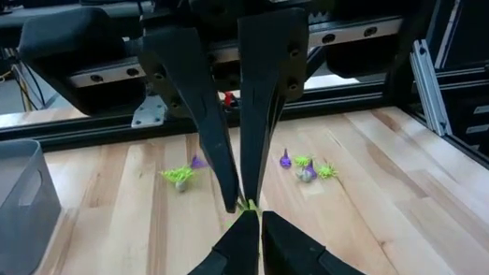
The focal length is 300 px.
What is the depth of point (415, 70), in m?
0.459
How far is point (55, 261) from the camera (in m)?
0.293
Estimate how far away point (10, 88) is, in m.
3.319
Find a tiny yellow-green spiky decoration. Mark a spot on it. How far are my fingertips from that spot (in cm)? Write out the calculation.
Where the fingertips would meet: at (260, 224), depth ≈ 11.0 cm
Tiny yellow-green spiky decoration: at (177, 176), depth ≈ 37.4 cm
Ahead = object depth - fingertip depth = 37.4 - 11.0 = 26.4 cm
Right of the fingertips ≈ -7.9 cm
Down from the fingertips ≈ -1.3 cm
Straight-line distance = sqrt(ahead^2 + right^2 + down^2) = sqrt(26.4^2 + (-7.9)^2 + (-1.3)^2) = 27.6 cm
